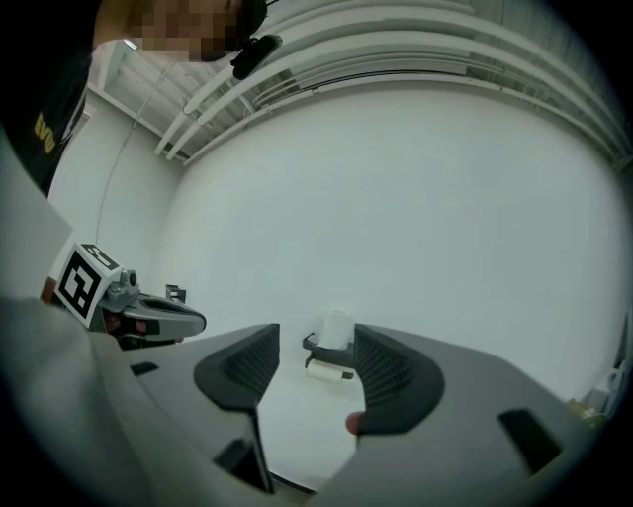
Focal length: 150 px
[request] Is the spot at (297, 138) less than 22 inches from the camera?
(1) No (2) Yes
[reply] 1
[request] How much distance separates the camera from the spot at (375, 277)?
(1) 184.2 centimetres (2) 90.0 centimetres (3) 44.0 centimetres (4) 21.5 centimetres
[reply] 3
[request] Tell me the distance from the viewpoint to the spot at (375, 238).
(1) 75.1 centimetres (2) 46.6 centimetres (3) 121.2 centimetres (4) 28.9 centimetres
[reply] 2
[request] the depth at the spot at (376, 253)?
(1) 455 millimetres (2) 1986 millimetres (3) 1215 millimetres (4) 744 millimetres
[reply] 1
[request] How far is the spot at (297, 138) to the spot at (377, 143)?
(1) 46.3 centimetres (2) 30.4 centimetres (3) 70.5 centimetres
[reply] 1
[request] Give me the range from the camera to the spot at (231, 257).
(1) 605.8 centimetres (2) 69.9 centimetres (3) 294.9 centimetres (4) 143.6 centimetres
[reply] 2
